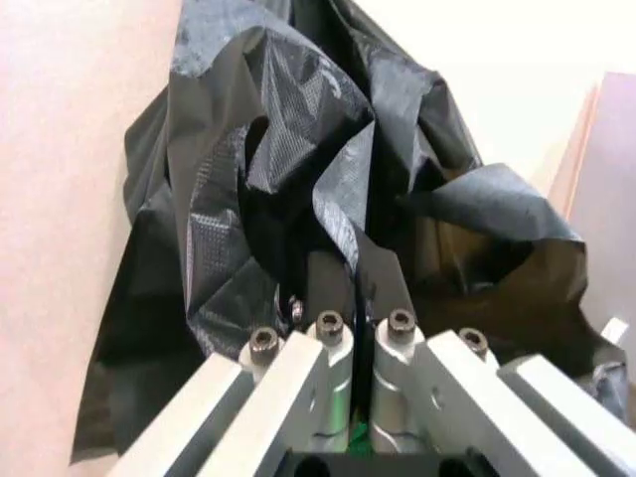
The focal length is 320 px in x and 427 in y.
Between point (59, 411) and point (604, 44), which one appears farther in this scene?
point (604, 44)

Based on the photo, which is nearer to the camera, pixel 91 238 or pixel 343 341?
pixel 343 341

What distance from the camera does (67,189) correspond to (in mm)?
249

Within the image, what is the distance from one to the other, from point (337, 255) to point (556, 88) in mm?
552

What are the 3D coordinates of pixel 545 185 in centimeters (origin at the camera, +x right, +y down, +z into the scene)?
(40.4, -7.3, 56.6)

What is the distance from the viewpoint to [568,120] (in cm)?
53.4

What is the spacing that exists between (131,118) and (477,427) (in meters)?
0.282

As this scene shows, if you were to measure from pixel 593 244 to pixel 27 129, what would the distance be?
81.8 centimetres

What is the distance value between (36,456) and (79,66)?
27.8 cm

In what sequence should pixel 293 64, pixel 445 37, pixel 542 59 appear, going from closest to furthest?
pixel 293 64
pixel 445 37
pixel 542 59

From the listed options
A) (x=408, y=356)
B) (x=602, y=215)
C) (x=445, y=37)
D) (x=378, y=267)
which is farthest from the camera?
(x=602, y=215)

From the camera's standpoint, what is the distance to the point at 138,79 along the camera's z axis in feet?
0.816

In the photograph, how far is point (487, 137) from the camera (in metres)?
0.456

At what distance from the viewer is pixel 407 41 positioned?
13.65 inches

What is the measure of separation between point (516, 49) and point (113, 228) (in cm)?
50.0

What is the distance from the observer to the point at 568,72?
49.1 centimetres

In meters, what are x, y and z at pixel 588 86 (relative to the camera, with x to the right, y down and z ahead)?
(0.449, -0.190, 0.528)

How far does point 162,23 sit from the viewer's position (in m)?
0.244

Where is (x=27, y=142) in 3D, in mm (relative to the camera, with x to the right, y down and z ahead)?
(-210, -53, 230)

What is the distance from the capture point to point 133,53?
9.52 inches

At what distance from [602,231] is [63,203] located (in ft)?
2.600

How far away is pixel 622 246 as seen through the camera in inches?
22.02
